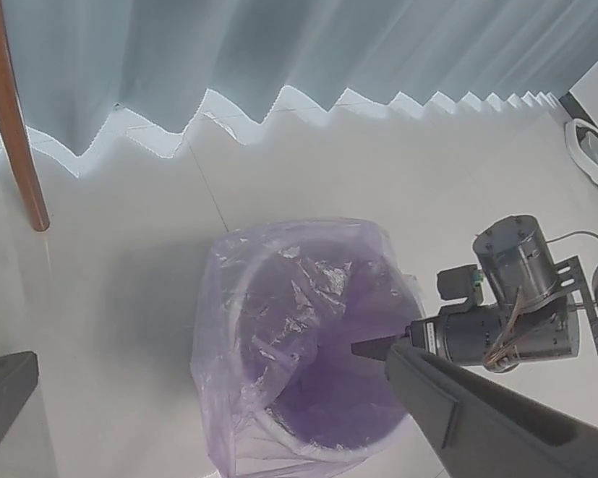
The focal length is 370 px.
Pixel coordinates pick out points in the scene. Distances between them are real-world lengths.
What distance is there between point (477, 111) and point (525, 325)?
4.162ft

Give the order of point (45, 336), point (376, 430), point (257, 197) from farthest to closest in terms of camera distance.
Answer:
point (257, 197)
point (45, 336)
point (376, 430)

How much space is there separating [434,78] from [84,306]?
3.435 feet

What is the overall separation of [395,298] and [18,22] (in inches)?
22.68

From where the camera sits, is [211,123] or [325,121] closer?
[211,123]

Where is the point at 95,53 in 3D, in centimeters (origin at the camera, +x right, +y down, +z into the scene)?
(-25.8, -23.9, 39.7)

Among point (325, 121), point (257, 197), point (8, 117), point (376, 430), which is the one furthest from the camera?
point (325, 121)

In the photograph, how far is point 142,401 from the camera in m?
0.47

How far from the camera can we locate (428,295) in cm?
80.9

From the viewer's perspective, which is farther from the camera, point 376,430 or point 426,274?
point 426,274

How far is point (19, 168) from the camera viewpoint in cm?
33.2

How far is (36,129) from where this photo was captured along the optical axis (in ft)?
1.63

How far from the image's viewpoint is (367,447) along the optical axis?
0.33m

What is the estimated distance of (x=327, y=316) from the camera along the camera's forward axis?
0.36 metres

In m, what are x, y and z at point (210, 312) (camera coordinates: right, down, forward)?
(-0.074, 0.065, 0.319)

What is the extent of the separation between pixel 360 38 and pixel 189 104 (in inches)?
15.05

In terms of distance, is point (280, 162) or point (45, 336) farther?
point (280, 162)

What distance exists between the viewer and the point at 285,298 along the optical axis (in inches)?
14.00

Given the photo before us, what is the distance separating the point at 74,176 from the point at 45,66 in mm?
208

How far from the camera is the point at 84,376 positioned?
44.2cm

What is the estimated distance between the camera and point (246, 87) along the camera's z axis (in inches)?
27.22

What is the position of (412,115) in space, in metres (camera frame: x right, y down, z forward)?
(0.353, -0.358, 1.101)

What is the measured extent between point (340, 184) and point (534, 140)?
1159mm
